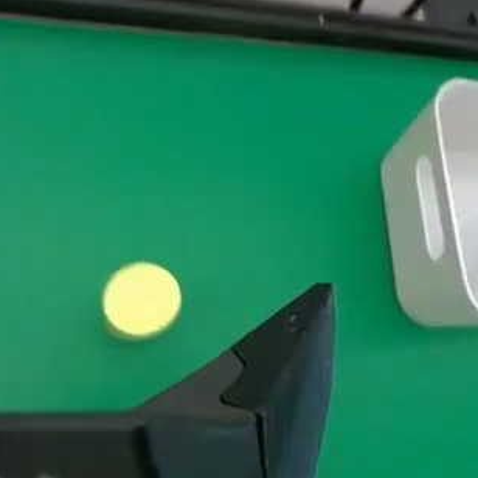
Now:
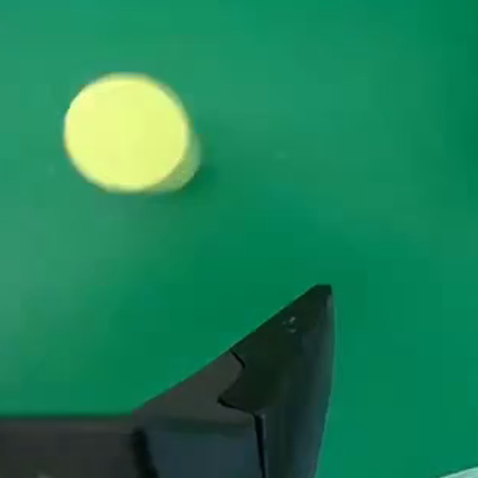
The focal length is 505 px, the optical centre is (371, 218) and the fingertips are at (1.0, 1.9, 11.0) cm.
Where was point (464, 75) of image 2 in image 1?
[353, 254]
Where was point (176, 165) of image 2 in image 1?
[169, 317]
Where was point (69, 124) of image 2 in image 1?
[108, 288]
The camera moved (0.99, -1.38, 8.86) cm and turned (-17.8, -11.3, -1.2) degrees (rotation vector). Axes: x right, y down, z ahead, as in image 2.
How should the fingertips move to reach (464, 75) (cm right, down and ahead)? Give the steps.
Match in image 1: (353, 254)
Lens distortion: small
Without the rotation = (353, 254) rotated by (17.8, 11.3, 1.2) degrees = (456, 94)
Shift in y = 94 - 75 = 19 px
Pixels from centre = 94 - 218 = -124 px
Depth = (focal length · move down - pixels from centre · move ahead) / shift = (505 · (-1.38) - (-124) · 8.86) / 19 = (-696.9 - (-1098.64)) / 19 = 401.74 / 19 = 21.1 cm
Right of the camera = (x - centre x) · depth / focal length = (464 - 371) · 21.1 / 505 = 3.9 cm
Down from the camera = (y - centre y) · depth / focal length = (75 - 218) · 21.1 / 505 = -6.0 cm
Offset = (right, down, depth) - fingertips = (3.9, -6.0, 21.1) - (1.0, 1.9, 11.0) = (2.9, -7.9, 10.1) cm
Between the fingers? no
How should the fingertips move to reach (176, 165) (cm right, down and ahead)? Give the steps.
Match in image 1: (169, 317)
Lens distortion: small
Without the rotation = (169, 317) rotated by (17.8, 11.3, 1.2) degrees = (279, 154)
Shift in x = 279 - 176 = 103 px
Pixels from centre = 279 - 371 = -92 px
Depth = (focal length · move right - pixels from centre · move ahead) / shift = (505 · 0.99 - (-92) · 8.86) / 103 = (499.95 - (-815.12)) / 103 = 1315.07 / 103 = 12.8 cm
Right of the camera = (x - centre x) · depth / focal length = (176 - 371) · 12.8 / 505 = -4.9 cm
Down from the camera = (y - centre y) · depth / focal length = (165 - 218) · 12.8 / 505 = -1.3 cm
Offset = (right, down, depth) - fingertips = (-4.9, -1.3, 12.8) - (1.0, 1.9, 11.0) = (-5.9, -3.2, 1.8) cm
Between the fingers? no
